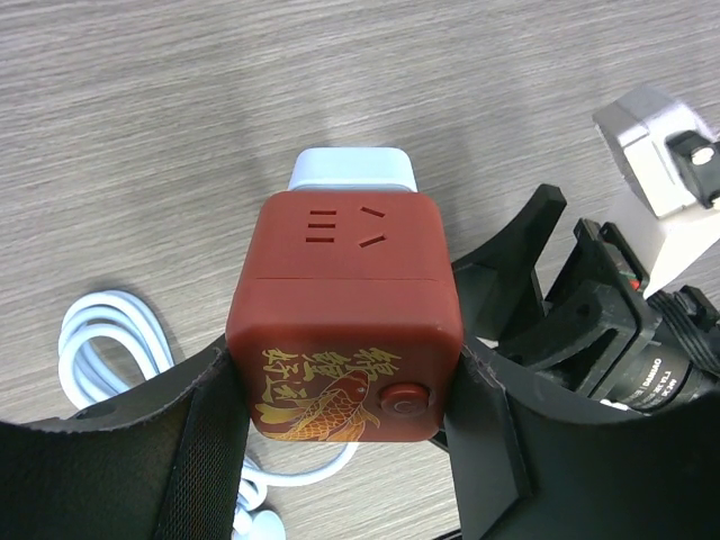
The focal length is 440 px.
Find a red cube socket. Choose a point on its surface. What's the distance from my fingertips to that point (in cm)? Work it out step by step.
Where the fingertips would meet: pixel (350, 326), depth ~ 14.9 cm
Red cube socket: pixel (343, 332), depth ~ 10.3 cm
Ahead = object depth - fingertip depth = 10.3 - 14.9 = -4.6 cm
Right of the fingertips ~ -0.1 cm
Down from the fingertips ~ -0.4 cm
Straight-line distance = sqrt(ahead**2 + right**2 + down**2) = sqrt((-4.6)**2 + (-0.1)**2 + (-0.4)**2) = 4.6 cm
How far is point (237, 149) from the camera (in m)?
0.266
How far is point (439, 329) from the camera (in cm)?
10.4
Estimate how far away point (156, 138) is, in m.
0.255
